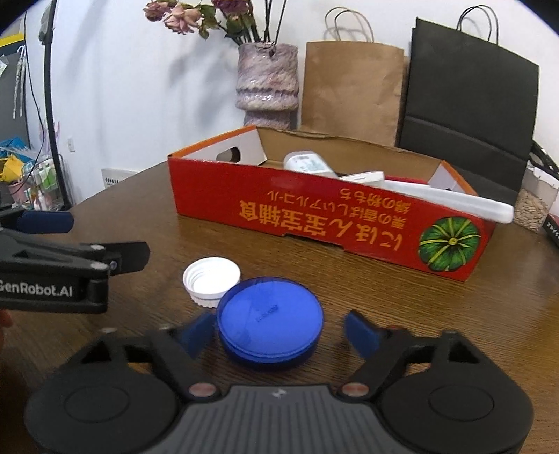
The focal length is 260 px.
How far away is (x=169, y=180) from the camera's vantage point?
0.38 metres

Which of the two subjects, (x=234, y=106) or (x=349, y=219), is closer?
(x=349, y=219)

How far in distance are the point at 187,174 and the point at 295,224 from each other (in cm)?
12.2

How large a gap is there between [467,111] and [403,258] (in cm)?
32.8

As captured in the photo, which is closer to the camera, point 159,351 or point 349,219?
point 159,351

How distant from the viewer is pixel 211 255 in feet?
0.75

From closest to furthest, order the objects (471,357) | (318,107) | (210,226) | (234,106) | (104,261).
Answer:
(471,357) < (104,261) < (210,226) < (318,107) < (234,106)

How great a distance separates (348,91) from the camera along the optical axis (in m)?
0.42

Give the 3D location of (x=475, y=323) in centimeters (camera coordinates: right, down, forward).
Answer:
(16.5, 6.1, 16.8)

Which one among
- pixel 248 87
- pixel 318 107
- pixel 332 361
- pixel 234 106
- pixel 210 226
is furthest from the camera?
pixel 234 106

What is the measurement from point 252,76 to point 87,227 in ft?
1.29

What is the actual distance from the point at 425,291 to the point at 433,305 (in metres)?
0.02

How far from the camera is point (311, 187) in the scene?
8.30 inches

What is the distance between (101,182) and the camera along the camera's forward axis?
3.428 feet

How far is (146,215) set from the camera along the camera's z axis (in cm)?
28.8

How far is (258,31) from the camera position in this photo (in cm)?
39.8

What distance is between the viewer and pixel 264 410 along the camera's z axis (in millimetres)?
49

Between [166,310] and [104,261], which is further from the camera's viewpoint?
[166,310]

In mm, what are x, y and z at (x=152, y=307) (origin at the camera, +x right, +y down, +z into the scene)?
(-95, 41, 172)

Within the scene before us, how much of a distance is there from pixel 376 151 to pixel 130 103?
2.877 feet

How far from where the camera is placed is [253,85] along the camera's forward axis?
423 mm

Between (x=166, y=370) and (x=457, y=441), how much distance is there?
0.07 meters

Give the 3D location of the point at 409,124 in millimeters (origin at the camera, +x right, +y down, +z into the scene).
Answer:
(221, -219, 366)
